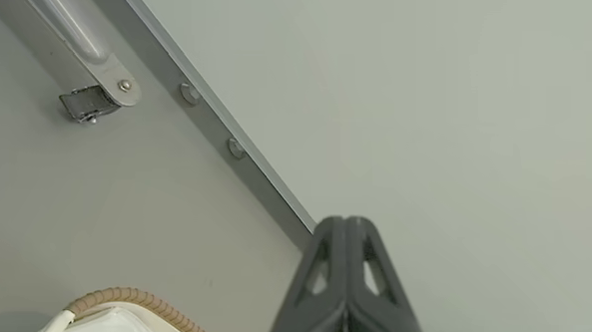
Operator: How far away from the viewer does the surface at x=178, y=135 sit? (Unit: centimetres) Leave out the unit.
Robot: 71.5
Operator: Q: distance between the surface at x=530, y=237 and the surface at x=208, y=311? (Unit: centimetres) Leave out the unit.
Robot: 46.3
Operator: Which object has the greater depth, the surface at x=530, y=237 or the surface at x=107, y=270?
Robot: surface at x=530, y=237
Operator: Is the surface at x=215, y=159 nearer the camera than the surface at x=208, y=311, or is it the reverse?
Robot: surface at x=208, y=311
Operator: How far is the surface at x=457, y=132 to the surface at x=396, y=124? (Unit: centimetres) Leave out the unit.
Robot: 7.8
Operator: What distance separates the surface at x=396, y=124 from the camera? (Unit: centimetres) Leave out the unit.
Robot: 63.2
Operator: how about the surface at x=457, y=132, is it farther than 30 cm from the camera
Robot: Yep.
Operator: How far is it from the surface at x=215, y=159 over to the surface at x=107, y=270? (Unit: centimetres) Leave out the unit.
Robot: 26.0
